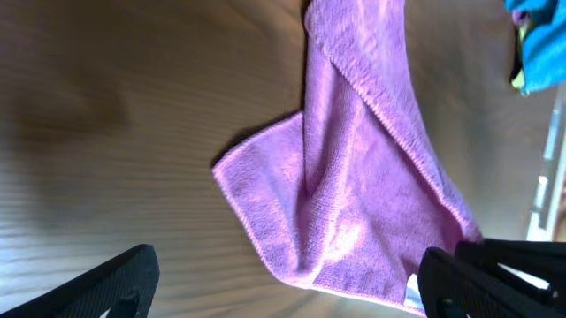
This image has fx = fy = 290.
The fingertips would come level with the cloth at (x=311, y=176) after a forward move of 11.1 centimetres.
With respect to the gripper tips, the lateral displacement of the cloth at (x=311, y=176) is 1.9 centimetres to the right.
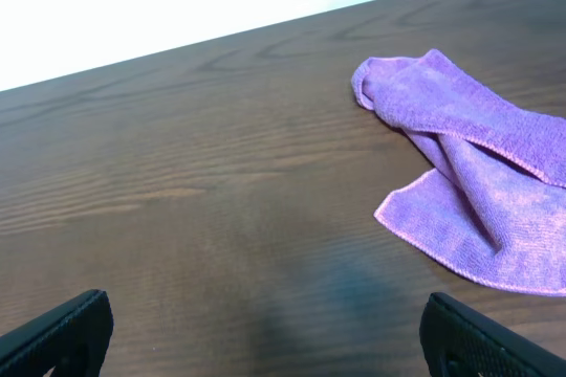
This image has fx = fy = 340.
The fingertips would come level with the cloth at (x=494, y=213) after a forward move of 11.4 centimetres.
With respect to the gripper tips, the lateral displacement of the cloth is 14.7 centimetres to the right.
